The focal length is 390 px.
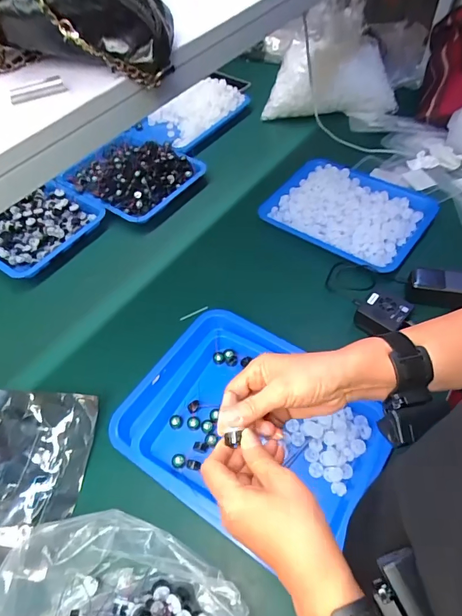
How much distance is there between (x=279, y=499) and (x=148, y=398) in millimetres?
405

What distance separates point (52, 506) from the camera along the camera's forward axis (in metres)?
0.576

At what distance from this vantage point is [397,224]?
831 mm

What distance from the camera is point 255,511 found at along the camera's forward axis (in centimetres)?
27.8

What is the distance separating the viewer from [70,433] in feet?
2.041

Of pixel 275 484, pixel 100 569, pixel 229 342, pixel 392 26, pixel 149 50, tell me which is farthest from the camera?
pixel 392 26

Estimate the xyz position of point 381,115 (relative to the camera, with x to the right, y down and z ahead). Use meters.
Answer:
(0.403, -0.512, 1.040)

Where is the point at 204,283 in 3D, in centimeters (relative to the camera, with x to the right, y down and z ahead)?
(-5.7, -5.1, 83.6)

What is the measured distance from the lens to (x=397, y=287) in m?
0.756

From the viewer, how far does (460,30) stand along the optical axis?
94.3 centimetres

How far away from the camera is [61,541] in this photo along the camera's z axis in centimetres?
47.8

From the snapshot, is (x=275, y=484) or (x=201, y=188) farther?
(x=201, y=188)

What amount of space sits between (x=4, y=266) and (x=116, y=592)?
673 millimetres

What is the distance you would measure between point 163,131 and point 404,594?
107.7cm

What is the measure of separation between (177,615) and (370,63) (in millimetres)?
1191

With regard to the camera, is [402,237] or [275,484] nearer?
[275,484]

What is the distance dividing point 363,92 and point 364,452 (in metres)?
0.897

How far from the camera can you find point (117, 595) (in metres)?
0.481

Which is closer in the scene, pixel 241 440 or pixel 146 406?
pixel 241 440

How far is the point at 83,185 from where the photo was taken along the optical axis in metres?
0.942

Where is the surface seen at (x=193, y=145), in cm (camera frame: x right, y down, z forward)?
(-9.3, -40.7, 98.2)

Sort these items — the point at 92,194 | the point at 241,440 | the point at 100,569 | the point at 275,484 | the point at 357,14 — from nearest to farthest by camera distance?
the point at 275,484
the point at 241,440
the point at 100,569
the point at 92,194
the point at 357,14

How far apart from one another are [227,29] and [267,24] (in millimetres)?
78
